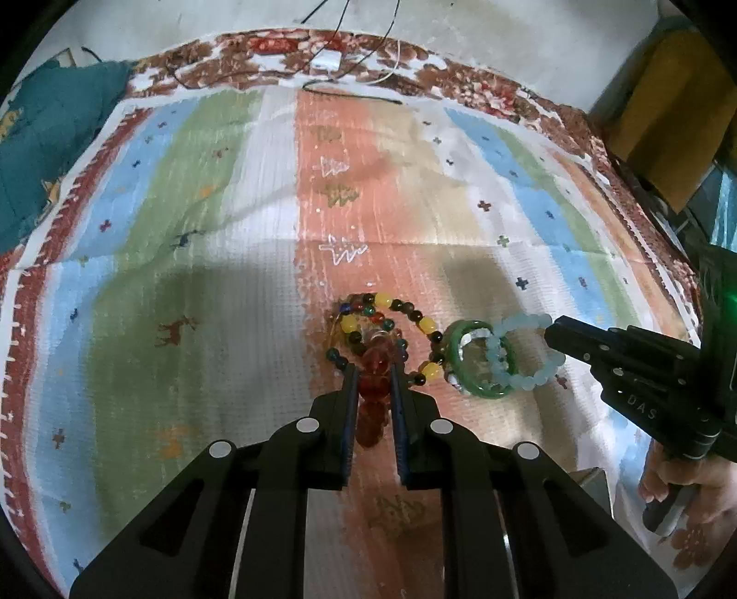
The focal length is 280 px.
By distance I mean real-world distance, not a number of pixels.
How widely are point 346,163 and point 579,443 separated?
0.406 metres

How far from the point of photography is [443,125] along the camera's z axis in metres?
0.450

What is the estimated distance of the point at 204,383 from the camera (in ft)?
0.536

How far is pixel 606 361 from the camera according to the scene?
0.401ft

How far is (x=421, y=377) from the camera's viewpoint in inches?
8.05

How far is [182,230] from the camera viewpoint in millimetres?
211

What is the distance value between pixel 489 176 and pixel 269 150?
31.9 cm

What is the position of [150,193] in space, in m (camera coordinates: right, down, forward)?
(-0.253, -0.126, 0.228)

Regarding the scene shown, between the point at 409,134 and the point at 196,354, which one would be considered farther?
the point at 409,134

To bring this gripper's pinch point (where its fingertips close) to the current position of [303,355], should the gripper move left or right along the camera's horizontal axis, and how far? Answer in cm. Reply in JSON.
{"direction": "left", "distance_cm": 4.9}

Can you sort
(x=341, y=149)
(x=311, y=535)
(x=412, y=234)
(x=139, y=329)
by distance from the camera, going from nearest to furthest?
(x=311, y=535)
(x=139, y=329)
(x=412, y=234)
(x=341, y=149)

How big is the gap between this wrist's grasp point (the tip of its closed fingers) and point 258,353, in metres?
0.097

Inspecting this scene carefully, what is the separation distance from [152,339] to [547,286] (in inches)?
15.59

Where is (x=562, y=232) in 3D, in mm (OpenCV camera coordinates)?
(299, -114, 365)

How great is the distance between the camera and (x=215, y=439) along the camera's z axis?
14.7 cm

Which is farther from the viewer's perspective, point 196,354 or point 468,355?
point 468,355

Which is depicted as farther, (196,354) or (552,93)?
(552,93)

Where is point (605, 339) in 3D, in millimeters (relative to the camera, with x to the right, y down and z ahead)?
(155, 23, 142)

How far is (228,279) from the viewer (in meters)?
0.206

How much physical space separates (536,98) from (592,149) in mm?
291

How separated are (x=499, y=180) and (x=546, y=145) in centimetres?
46.6

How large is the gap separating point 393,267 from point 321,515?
0.677ft

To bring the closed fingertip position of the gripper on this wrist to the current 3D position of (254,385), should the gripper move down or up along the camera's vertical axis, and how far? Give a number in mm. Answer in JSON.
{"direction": "down", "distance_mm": 20}

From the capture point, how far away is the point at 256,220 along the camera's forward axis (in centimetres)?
23.0

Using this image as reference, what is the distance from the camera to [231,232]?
217mm

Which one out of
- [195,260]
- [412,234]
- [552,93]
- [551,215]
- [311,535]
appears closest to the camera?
[311,535]

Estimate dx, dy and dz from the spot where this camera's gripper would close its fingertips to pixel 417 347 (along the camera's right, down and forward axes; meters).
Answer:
(0.034, -0.001, 0.088)
